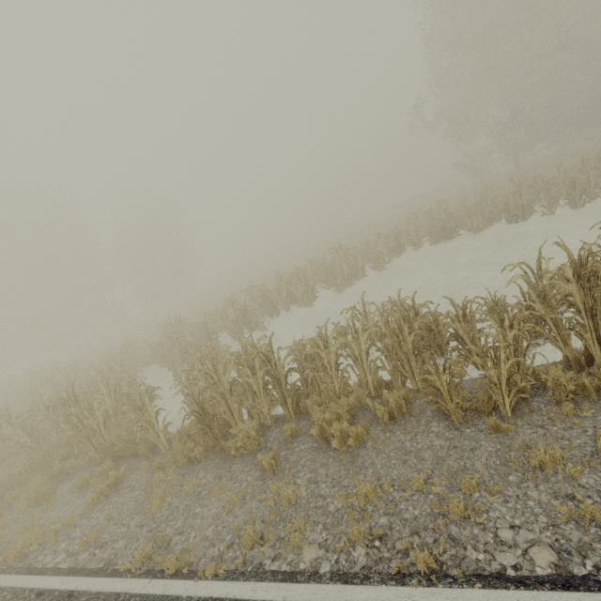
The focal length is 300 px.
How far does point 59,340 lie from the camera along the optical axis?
108ft

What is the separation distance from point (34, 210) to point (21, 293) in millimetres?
9472

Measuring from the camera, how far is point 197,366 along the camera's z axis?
31.5 feet

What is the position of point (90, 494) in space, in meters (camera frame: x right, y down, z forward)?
(-4.31, 3.98, 6.17)

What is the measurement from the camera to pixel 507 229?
15.3m

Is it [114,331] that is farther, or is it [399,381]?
[114,331]

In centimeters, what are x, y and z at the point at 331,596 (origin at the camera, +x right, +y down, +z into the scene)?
(30, 293, 297)

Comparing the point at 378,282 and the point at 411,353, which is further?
the point at 378,282

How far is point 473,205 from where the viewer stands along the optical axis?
15.6 metres

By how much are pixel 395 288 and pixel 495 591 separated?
40.2ft

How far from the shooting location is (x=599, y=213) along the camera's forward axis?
1227 centimetres

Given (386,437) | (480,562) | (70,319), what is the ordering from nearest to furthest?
(480,562), (386,437), (70,319)

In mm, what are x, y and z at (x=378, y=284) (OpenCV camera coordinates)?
(4055, -850, 15539)

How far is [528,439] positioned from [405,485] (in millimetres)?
1683

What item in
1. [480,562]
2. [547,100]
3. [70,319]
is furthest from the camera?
[70,319]

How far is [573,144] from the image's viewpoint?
3072cm

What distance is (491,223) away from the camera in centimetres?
1571

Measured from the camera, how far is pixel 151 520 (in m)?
5.12

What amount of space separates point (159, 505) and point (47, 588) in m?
1.63

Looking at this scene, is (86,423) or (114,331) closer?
(86,423)

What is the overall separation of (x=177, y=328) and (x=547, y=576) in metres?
15.9

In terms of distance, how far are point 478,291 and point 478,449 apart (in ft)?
25.3

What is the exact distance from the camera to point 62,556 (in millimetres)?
5129
